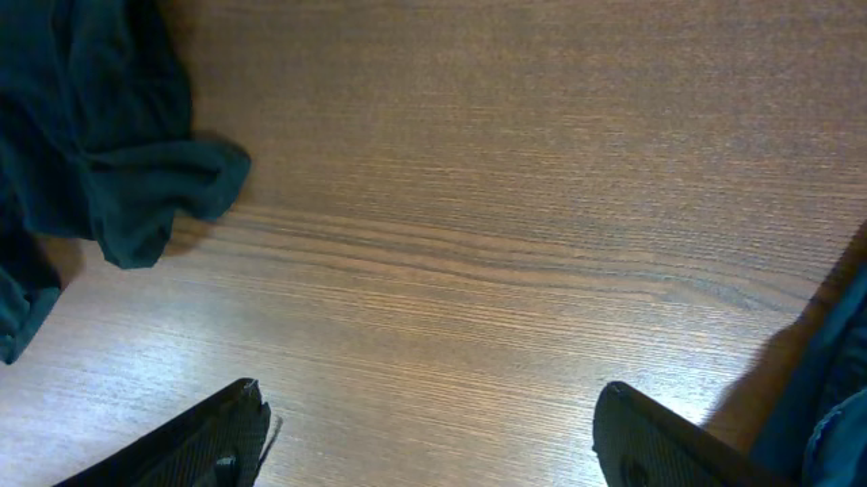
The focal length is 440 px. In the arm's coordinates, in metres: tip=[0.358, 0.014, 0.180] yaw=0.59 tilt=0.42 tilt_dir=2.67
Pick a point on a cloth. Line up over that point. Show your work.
Cloth: at (810, 441)
Going straight down, the gripper lands at: (495, 278)
Gap right in the image ≈ 0.160 m
Gap up in the image ≈ -0.071 m
Image right, in the arm's axes = (cos(yaw), sin(yaw)) = (cos(0.59), sin(0.59)) = (0.831, 0.556)
Image up, in the arm's axes = (-sin(yaw), cos(yaw)) = (-0.556, 0.831)
Move = gap right · image right + gap up · image up = 0.160 · (0.831, 0.556) + (-0.071) · (-0.556, 0.831) = (0.172, 0.030) m
Goal = tip + move = (0.358, 0.014) + (0.172, 0.030) = (0.530, 0.044) m
Distance to move = √(0.172² + 0.030²) = 0.175 m
Already lined up (within 0.02 m)? 0.175 ≥ 0.02, so no
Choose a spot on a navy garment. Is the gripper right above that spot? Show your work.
Navy garment: at (106, 168)
Going straight down, the gripper lands at: (495, 278)
Gap right in the image ≈ -0.272 m
Gap up in the image ≈ 0.072 m
Image right, in the arm's axes = (cos(yaw), sin(yaw)) = (cos(0.59), sin(0.59)) = (0.831, 0.556)
Image up, in the arm's axes = (-sin(yaw), cos(yaw)) = (-0.556, 0.831)
Move = gap right · image right + gap up · image up = -0.272 · (0.831, 0.556) + 0.072 · (-0.556, 0.831) = (-0.266, -0.091) m
Goal = tip + move = (0.358, 0.014) + (-0.266, -0.091) = (0.092, -0.077) m
Distance to move = √((-0.266)² + (-0.091)²) = 0.281 m
Lined up (within 0.02 m)? 0.281 ≥ 0.02, so no
